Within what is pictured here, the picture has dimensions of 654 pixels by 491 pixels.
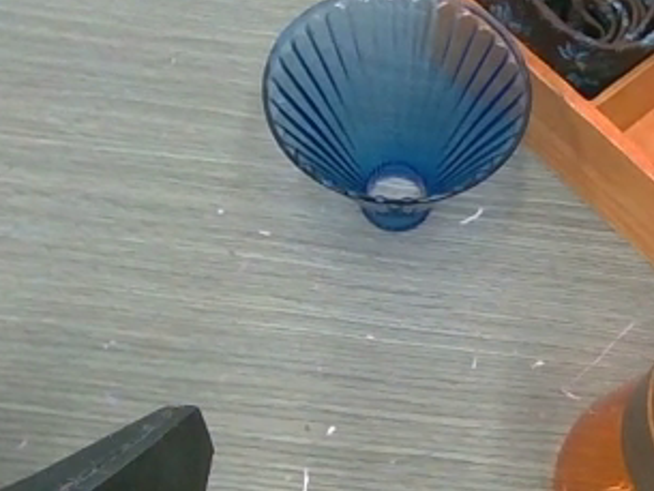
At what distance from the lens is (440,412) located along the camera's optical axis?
358 mm

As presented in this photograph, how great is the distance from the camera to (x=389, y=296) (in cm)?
38.3

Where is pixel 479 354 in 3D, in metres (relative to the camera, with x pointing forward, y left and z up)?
(0.369, -0.062, -0.044)

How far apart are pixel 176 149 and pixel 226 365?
0.343 ft

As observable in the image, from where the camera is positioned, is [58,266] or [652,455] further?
[58,266]

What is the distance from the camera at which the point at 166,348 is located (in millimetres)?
377

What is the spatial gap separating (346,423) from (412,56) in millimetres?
145

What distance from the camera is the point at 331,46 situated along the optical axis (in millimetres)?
361

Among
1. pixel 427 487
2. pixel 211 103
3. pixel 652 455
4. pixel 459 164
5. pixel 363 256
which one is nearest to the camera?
pixel 652 455

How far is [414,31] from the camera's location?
0.365 meters

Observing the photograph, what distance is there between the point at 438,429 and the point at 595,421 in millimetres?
61

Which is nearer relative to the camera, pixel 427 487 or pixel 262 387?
pixel 427 487

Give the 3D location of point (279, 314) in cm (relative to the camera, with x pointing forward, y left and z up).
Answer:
(38.2, 1.7, -2.8)

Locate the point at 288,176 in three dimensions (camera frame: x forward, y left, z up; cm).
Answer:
(41.3, 1.5, 2.9)

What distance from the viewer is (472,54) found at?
0.359 meters

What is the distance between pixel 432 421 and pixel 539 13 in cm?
16.4

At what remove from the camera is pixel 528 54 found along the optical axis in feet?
1.238

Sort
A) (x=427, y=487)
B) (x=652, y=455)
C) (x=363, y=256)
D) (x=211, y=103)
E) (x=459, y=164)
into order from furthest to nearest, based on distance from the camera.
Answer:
(x=211, y=103), (x=363, y=256), (x=459, y=164), (x=427, y=487), (x=652, y=455)

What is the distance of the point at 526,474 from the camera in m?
0.344

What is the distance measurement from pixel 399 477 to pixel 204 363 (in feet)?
0.291

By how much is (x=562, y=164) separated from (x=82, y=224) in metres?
0.203

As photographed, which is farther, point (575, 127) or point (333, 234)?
point (333, 234)

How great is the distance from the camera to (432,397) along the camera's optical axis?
0.361 m
